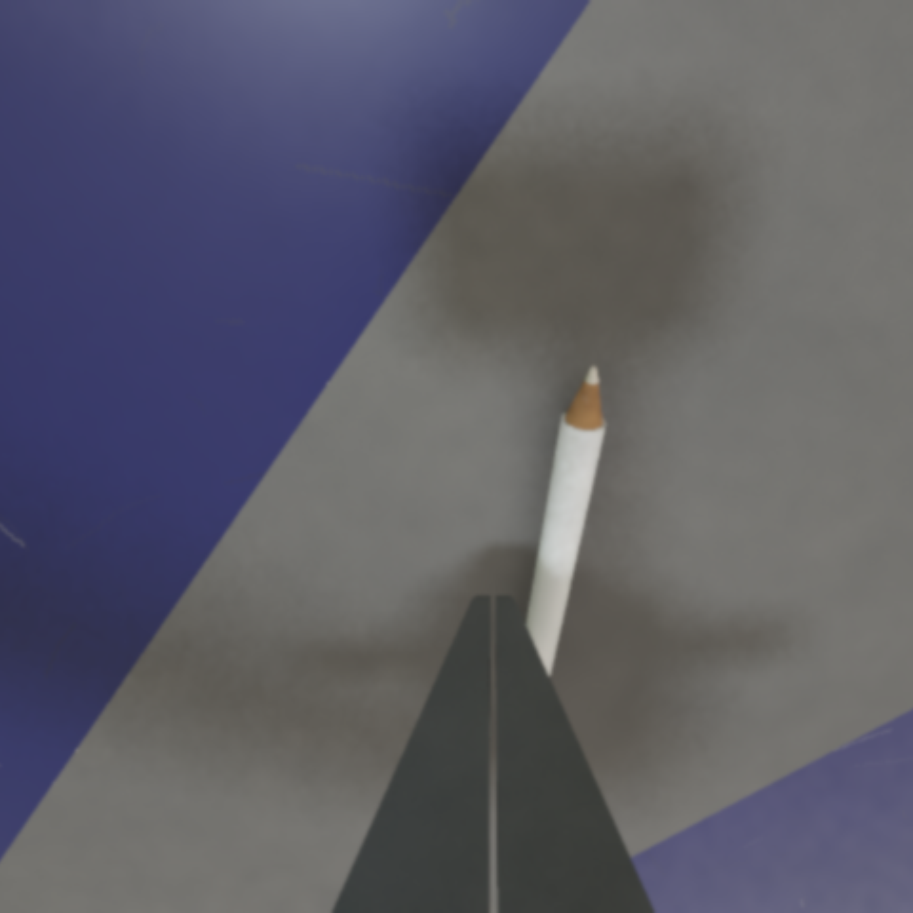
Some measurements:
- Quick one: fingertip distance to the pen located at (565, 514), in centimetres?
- It measures 2.4 cm.
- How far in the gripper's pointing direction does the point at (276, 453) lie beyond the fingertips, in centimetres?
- I'd say 2.1 cm.
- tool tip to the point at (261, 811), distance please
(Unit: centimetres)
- My estimate: 15.5 cm.
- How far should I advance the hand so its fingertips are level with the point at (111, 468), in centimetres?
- Close to 1.9 cm.
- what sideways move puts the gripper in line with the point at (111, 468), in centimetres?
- Something like 8.1 cm left.
